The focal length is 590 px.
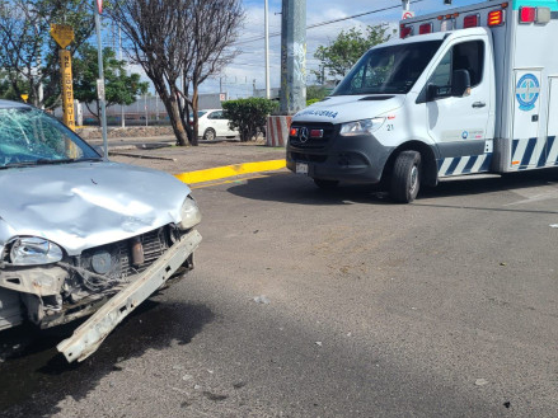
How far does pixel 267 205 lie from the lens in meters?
9.06

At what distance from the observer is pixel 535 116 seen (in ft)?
31.9

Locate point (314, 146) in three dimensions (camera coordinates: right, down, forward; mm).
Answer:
(522, -926, 8869)

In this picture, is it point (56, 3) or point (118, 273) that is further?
point (56, 3)

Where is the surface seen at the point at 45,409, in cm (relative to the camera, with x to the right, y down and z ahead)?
(-127, 109, 318)

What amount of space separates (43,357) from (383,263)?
3365 millimetres

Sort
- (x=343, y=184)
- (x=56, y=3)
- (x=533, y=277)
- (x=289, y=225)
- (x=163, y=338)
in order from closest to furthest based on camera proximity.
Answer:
(x=163, y=338) < (x=533, y=277) < (x=289, y=225) < (x=343, y=184) < (x=56, y=3)

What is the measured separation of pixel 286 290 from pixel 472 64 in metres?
5.89

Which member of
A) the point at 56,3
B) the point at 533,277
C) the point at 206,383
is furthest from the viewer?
the point at 56,3

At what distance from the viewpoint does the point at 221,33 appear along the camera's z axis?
681 inches

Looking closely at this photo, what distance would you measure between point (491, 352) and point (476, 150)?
6.12m

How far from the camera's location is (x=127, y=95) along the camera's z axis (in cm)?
3585

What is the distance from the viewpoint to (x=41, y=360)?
3.78 meters

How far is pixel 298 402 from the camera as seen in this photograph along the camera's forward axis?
10.7 feet

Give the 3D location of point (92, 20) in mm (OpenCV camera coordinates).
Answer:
(-4428, -4452, 13891)

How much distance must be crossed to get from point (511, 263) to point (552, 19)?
538 cm

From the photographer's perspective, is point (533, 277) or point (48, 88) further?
point (48, 88)

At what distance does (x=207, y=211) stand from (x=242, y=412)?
564 centimetres

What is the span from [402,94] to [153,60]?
32.1ft

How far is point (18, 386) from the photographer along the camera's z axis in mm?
3422

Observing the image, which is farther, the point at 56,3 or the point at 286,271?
the point at 56,3

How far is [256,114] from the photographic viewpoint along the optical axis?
66.8 ft

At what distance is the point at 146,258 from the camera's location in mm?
4010
